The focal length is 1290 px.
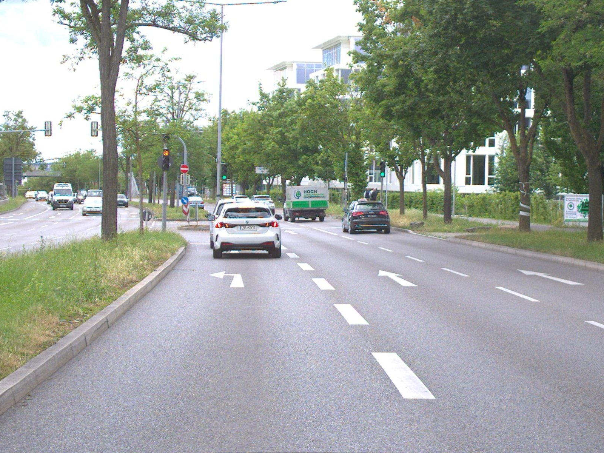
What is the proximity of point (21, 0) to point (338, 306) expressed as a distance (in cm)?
1916

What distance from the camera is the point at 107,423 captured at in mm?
8884

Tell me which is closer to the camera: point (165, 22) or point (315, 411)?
point (315, 411)

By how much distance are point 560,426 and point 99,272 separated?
45.4 ft

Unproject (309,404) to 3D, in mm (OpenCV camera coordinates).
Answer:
(57, 1328, 9705)

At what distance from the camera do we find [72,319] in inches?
589

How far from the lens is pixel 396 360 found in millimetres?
12624

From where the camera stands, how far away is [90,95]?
42.6 meters

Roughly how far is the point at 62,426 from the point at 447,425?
2.63 meters

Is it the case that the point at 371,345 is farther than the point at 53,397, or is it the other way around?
the point at 371,345

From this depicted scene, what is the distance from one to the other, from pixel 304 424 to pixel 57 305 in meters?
6.81

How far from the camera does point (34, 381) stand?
10104 mm

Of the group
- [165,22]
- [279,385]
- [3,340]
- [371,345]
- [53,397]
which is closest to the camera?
[53,397]

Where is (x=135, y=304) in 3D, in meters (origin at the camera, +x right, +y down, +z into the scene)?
(-2.25, 1.05, 17.42)

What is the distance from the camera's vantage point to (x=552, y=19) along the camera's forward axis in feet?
107

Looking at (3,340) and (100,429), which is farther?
(3,340)

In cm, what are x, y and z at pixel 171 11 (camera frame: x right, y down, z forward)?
(-336, -548, 3315)

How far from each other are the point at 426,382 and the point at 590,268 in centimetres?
1820

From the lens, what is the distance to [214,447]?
820 cm

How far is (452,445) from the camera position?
824 cm

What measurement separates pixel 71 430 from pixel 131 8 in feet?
83.3

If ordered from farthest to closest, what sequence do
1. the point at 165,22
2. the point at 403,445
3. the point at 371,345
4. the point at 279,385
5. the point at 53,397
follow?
the point at 165,22 → the point at 371,345 → the point at 279,385 → the point at 53,397 → the point at 403,445

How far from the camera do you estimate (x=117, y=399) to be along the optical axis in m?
10.1
